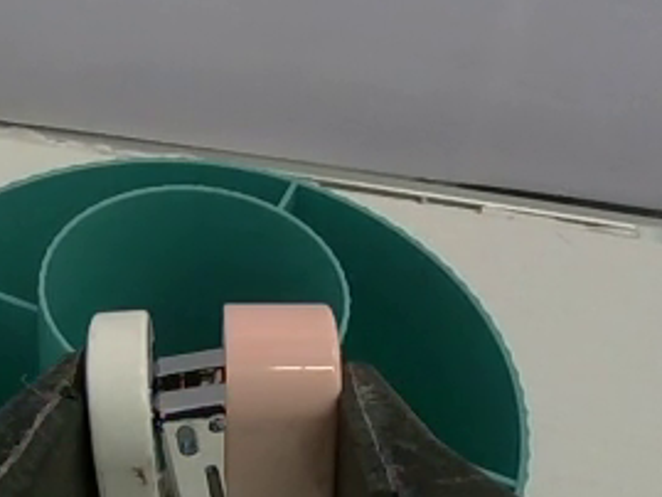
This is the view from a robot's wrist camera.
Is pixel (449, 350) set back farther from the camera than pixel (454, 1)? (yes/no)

No

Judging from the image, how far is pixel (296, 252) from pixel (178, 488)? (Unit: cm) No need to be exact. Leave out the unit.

8

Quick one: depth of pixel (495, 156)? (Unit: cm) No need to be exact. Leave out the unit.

47

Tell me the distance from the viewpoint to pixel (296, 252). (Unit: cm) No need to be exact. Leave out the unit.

20

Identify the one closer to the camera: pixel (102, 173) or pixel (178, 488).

pixel (178, 488)

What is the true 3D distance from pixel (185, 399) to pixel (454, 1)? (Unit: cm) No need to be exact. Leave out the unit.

33

